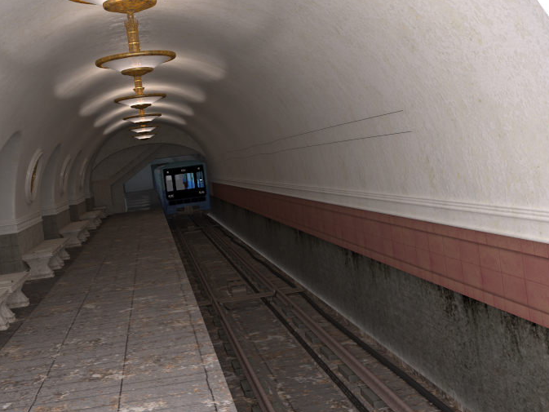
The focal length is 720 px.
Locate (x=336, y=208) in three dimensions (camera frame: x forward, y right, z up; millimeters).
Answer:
(11662, 982, -35)

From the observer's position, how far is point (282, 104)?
12469mm

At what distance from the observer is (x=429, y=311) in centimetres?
854

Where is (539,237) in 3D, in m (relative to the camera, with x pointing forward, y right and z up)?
(5.68, 2.00, -0.23)

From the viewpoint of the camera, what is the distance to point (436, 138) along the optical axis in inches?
281

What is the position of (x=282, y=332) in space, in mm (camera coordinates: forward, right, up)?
(12496, 130, -2147)

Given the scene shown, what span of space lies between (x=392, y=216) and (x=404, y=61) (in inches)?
103

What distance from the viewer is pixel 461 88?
617 cm

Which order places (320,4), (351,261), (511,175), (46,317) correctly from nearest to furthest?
(511,175) → (320,4) → (46,317) → (351,261)

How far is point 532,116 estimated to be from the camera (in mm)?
5341

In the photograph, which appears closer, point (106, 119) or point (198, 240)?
point (106, 119)

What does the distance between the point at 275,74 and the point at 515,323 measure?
19.5 ft

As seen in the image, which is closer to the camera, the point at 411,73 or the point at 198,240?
the point at 411,73

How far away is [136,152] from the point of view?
109 feet

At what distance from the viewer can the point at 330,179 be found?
11685mm

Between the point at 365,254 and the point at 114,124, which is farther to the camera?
the point at 114,124

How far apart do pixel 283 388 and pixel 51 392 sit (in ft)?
12.4

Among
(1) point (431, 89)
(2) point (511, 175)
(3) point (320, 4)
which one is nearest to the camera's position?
(2) point (511, 175)

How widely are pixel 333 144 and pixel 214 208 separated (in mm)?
25136

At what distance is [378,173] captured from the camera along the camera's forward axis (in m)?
9.24

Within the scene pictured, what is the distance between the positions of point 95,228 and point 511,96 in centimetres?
2217

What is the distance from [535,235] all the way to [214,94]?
11.9m

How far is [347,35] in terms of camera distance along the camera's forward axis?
7533mm
